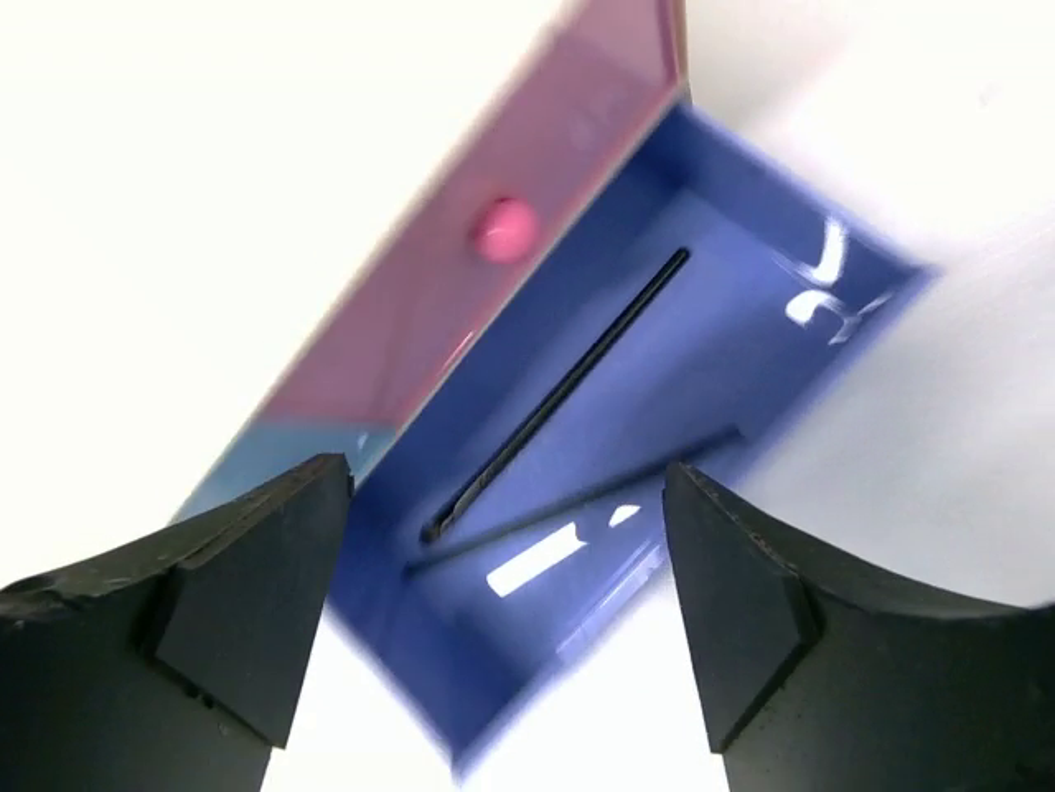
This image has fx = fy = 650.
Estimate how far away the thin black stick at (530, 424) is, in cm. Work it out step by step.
Real size ≈ 17.8 cm
Endpoints: (422, 543), (688, 252)
Size in the image = √((688 - 422)² + (543 - 252)²) = 394 px
Distance from the camera = focal length · real size / size in the image = 650 · 17.8 / 394 = 29.4 cm
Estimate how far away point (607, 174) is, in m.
0.211
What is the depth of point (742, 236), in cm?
27.6
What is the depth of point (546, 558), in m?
0.292
